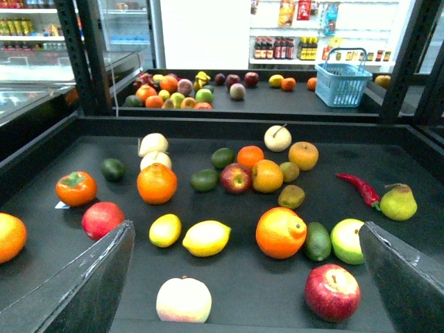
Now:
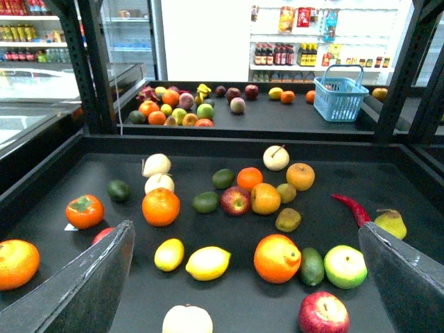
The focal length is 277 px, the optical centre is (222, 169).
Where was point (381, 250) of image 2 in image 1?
on the gripper
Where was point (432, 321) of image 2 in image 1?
on the gripper
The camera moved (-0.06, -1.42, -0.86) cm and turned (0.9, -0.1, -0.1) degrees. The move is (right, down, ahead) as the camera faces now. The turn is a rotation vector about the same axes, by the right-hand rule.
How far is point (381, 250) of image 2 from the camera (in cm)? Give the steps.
Match in image 1: it moves with the camera, so can't triangulate
Depth ≈ 8.9 cm
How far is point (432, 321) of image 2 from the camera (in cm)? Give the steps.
Match in image 1: it moves with the camera, so can't triangulate
Depth ≈ 7.0 cm
